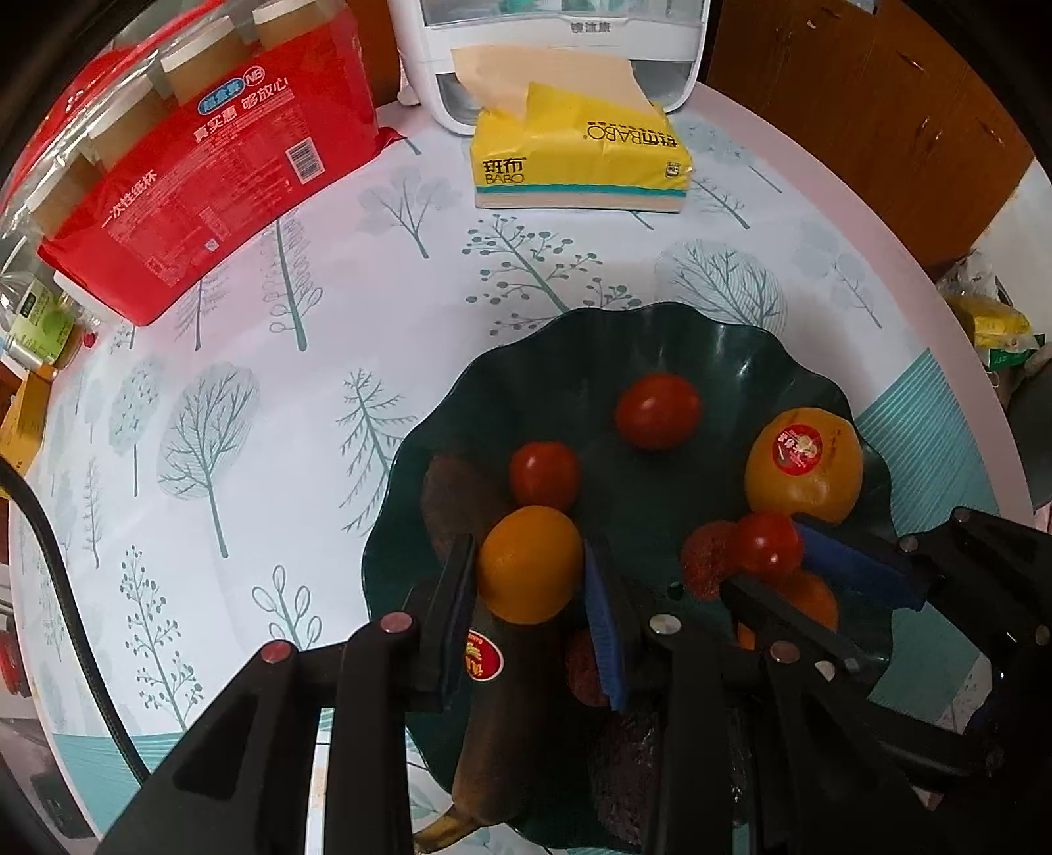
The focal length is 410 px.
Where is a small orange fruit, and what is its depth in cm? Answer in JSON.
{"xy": [528, 572], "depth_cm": 10.3}
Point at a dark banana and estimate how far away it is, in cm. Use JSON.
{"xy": [488, 723], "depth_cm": 10.9}
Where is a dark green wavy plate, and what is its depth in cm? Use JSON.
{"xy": [717, 343], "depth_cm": 16.6}
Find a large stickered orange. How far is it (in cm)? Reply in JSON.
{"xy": [804, 465], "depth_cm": 11.8}
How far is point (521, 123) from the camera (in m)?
0.179
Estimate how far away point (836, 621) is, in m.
0.111
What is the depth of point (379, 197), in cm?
24.3
